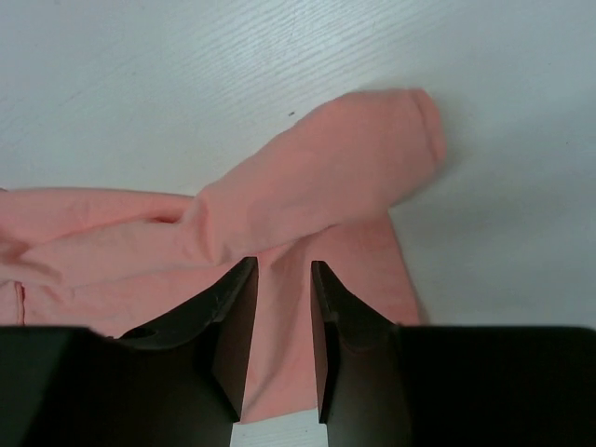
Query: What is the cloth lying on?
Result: A pale, flat surface.
Query: How much larger is the depth of the point at x=297, y=244 than that of the cloth at x=317, y=196? A rough figure will do.
Result: 40 millimetres
Query: the point at x=497, y=120 vs the point at x=172, y=130, which is further away
Result: The point at x=172, y=130
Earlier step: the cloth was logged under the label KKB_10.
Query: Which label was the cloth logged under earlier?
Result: KKB_10
Query: Distance of the point at x=547, y=90 from the lens? A rough figure will do.
Result: 201 millimetres
Query: Estimate depth: the point at x=175, y=251. A rough figure will do.
Result: 276 millimetres
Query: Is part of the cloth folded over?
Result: Yes, part of it is folded over on itself.
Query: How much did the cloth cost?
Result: Can't tell from the photo.
